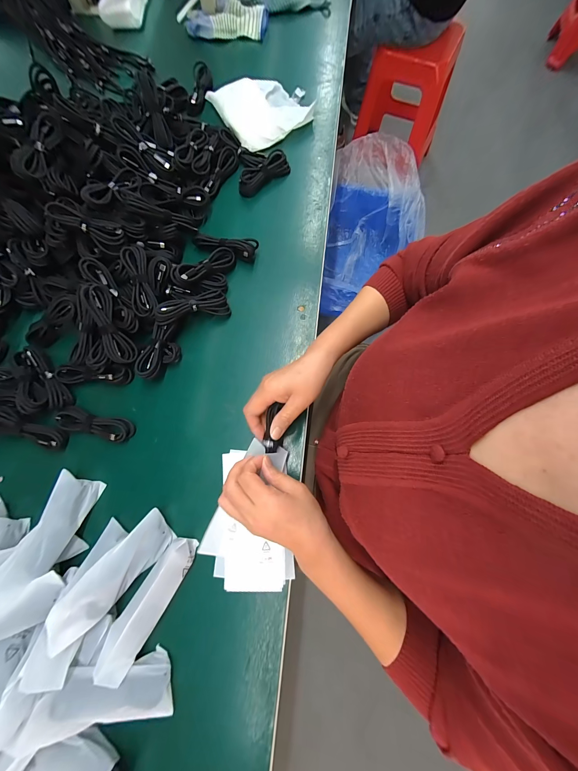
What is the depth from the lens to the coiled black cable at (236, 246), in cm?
45.6
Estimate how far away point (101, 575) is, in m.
0.30
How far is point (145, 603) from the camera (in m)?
0.29
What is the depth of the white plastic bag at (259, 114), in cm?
54.4
